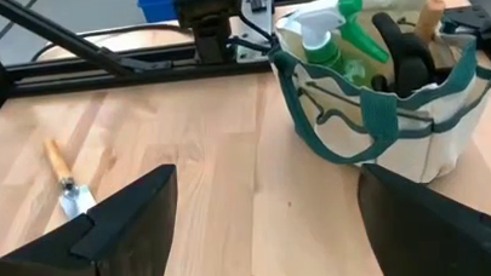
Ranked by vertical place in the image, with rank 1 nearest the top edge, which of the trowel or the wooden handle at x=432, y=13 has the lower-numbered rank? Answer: the wooden handle
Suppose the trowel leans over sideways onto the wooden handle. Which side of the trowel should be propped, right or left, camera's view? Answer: right
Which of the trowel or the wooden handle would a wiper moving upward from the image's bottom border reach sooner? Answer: the trowel
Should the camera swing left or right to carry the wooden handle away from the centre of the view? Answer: left
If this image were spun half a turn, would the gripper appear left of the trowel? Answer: yes
